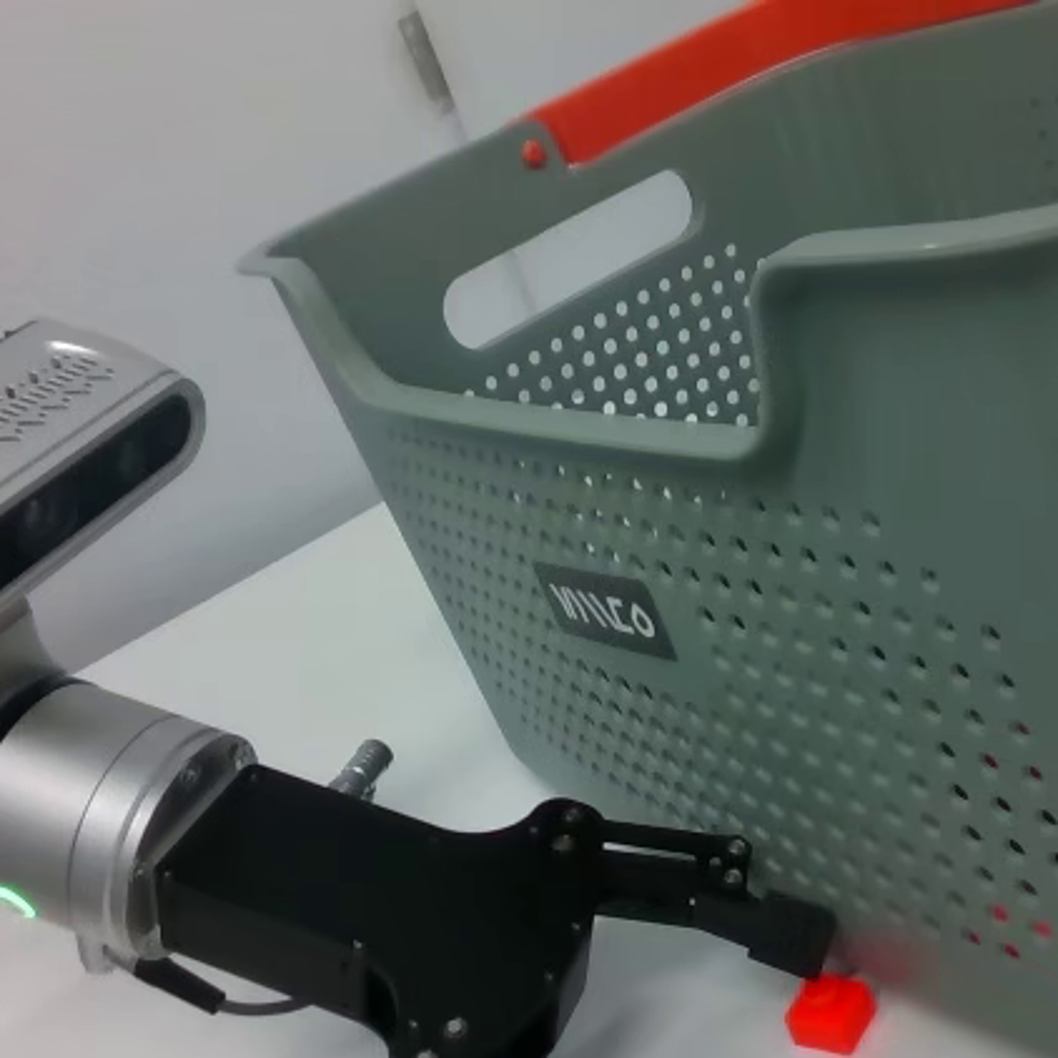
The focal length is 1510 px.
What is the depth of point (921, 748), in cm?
29.8
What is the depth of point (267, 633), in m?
0.734
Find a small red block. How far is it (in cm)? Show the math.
Pixel: (828, 1016)
Edge pixels: (814, 1046), (848, 979)
Size in pixels = √((848 - 814)² + (1046 - 979)²) = 75 px
Physical size ≈ 1.8 cm
Depth = focal length · physical size / size in pixels = 1510 · 1.8 / 75 = 36.2 cm
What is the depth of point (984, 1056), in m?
0.348
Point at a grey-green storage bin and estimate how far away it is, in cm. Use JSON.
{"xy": [1024, 620], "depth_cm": 25.6}
